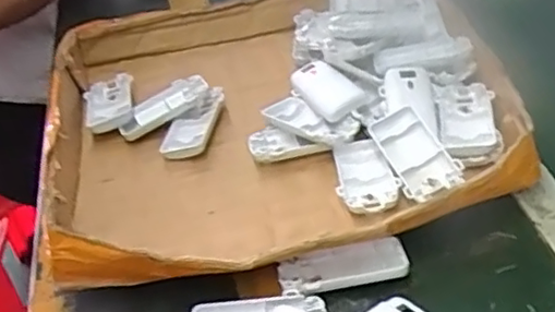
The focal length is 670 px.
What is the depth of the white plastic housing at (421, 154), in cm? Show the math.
Edge pixels: (391, 112), (438, 192)
Physical size ≈ 7.9 cm
Size in the image = √((438 - 391)² + (192 - 112)²) = 93 px
Depth = focal length · physical size / size in the image = 670 · 7.9 / 93 = 56.9 cm
